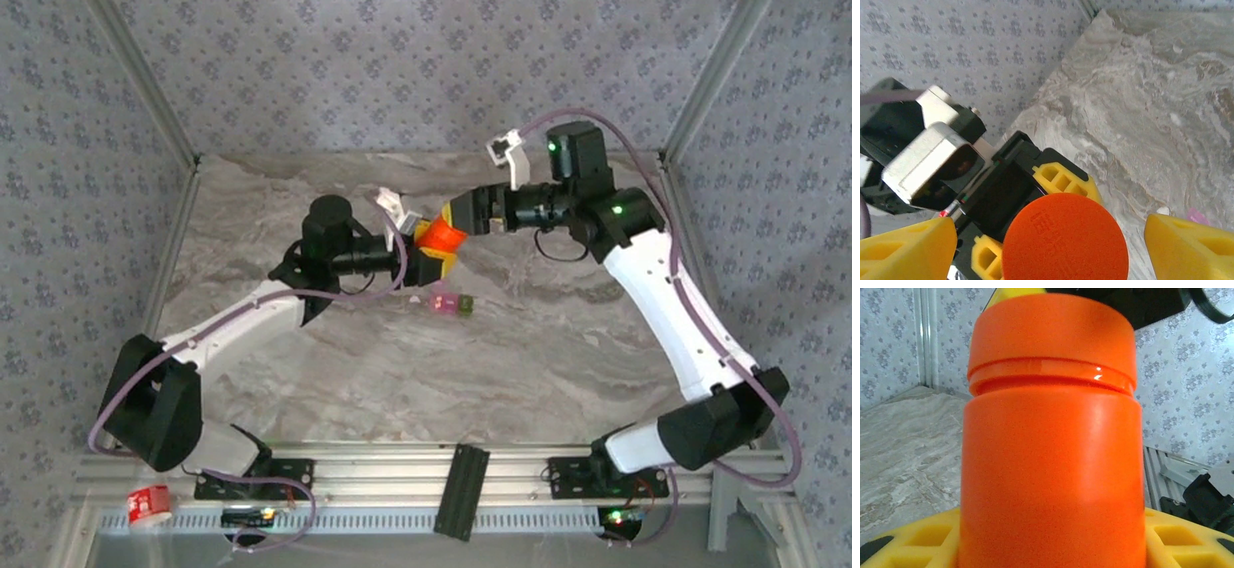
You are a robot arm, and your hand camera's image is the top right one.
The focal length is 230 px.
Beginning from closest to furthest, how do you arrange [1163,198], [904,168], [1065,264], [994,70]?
[1065,264], [904,168], [1163,198], [994,70]

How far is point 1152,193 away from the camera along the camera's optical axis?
0.404 m

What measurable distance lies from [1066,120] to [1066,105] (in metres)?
0.052

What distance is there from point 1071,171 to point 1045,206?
0.073 metres

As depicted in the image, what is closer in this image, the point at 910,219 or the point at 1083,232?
the point at 1083,232

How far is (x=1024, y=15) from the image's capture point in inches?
27.34

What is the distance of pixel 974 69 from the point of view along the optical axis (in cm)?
68.7

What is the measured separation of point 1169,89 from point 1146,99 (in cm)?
4.8

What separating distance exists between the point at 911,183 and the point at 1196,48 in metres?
0.572

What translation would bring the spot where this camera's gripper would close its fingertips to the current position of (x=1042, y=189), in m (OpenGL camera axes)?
(-0.005, -0.002, -0.078)

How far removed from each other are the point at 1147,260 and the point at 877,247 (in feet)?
1.299

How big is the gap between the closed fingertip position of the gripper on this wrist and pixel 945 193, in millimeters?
75

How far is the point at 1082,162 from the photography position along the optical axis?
52.4 centimetres

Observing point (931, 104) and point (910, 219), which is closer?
point (931, 104)

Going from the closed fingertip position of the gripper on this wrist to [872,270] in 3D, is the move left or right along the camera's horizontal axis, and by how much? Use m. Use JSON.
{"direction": "left", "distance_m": 0.045}

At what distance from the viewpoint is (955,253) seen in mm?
149

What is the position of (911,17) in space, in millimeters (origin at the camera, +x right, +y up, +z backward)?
(-334, 300, -553)

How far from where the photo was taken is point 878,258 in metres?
0.072

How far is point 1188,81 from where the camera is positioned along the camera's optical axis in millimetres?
456

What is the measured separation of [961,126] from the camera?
13.1 centimetres

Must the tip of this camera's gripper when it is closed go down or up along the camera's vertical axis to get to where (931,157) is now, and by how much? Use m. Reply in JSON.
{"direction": "up", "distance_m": 0.027}

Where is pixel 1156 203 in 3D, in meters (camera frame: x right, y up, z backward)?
(0.188, -0.110, -0.394)

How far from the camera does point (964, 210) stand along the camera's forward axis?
164 mm

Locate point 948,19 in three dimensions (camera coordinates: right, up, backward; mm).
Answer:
(-263, 317, -596)

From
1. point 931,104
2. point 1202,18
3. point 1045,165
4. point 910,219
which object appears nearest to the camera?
point 931,104

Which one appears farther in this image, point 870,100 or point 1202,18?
point 1202,18

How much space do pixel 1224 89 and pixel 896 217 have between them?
37.24 inches
